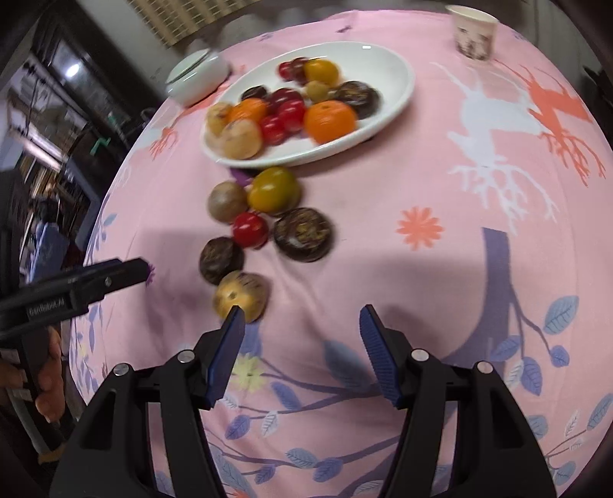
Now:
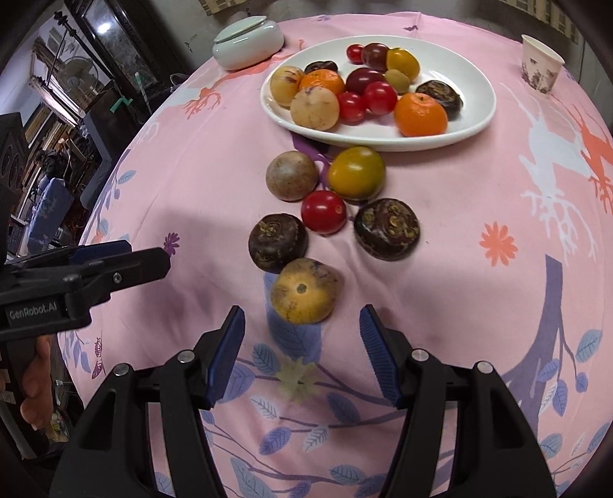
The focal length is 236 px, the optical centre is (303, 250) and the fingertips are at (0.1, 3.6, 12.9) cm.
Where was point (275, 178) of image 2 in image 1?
[211, 208]
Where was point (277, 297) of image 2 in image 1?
[216, 305]
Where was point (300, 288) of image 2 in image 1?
[231, 295]
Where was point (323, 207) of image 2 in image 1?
[245, 226]
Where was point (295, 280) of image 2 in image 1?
[228, 289]
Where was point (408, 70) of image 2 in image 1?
[327, 78]
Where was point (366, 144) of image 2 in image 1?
[279, 164]
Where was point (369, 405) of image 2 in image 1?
[307, 392]
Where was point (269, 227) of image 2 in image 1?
[212, 249]
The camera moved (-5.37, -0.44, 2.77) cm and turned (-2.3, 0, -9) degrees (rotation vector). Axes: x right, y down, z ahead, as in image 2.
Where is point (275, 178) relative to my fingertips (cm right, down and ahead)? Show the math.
In image 1: (211, 208)
Lens distortion: too large to triangulate
Depth: about 17.1 cm
Right of the camera: about -2.1 cm
Down from the camera: about -5.5 cm
From the fingertips = (right, down, depth) - fingertips = (-2.1, -5.5, 17.1) - (0.1, 3.6, 12.9) = (-2.2, -9.1, 4.2) cm
Between the fingers? no
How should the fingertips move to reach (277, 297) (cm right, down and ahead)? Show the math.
In image 1: (216, 305)
Lens distortion: too large to triangulate
Depth: about 13.4 cm
Right of the camera = (x - centre x) * depth / focal length = (277 - 303) * 13.4 / 236 = -1.5 cm
Down from the camera = (y - centre y) * depth / focal length = (297 - 250) * 13.4 / 236 = 2.7 cm
From the fingertips = (right, down, depth) - fingertips = (-1.5, 2.7, 13.4) - (0.1, 3.6, 12.9) = (-1.6, -0.9, 0.5) cm
Between the fingers? maybe
